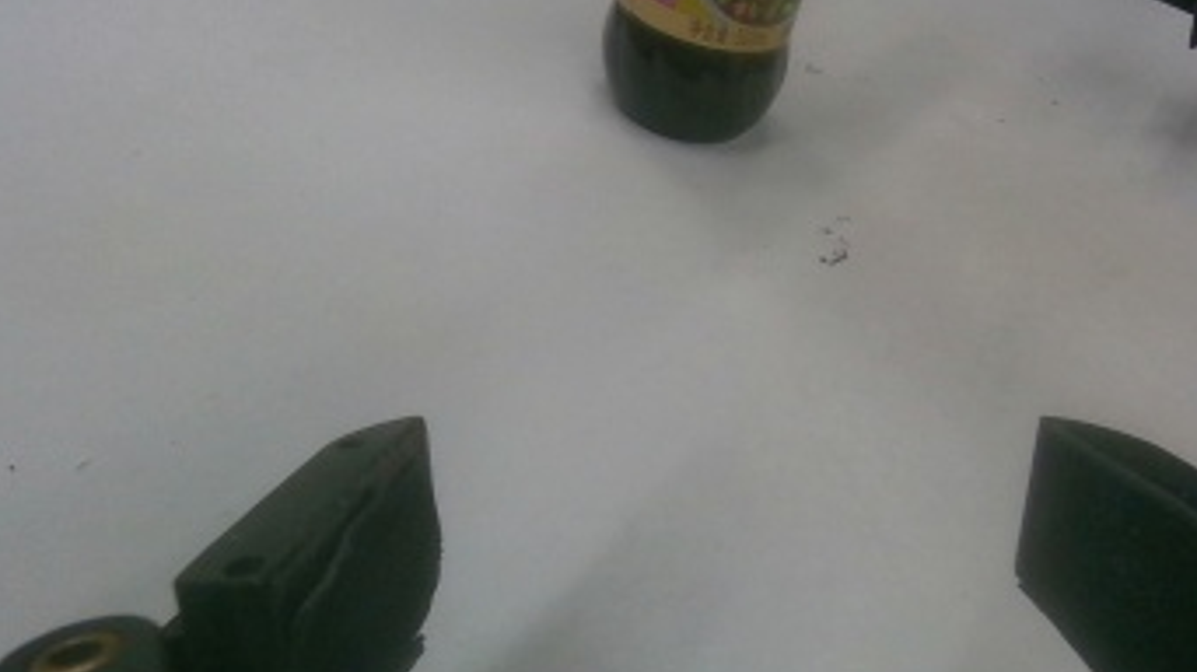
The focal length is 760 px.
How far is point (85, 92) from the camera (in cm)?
22.7
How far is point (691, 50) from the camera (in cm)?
24.2
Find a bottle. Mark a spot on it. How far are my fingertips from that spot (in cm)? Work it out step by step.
Where the fingertips would meet: at (719, 463), depth ≈ 11.4 cm
Bottle: at (694, 43), depth ≈ 24.0 cm
Ahead = object depth − fingertip depth = 24.0 − 11.4 = 12.6 cm
Right of the fingertips ≈ 0.3 cm
Down from the fingertips ≈ -12.5 cm
Total distance = √(ahead² + right² + down²) = √(12.6² + 0.3² + (-12.5)²) = 17.8 cm
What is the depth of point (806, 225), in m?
0.255
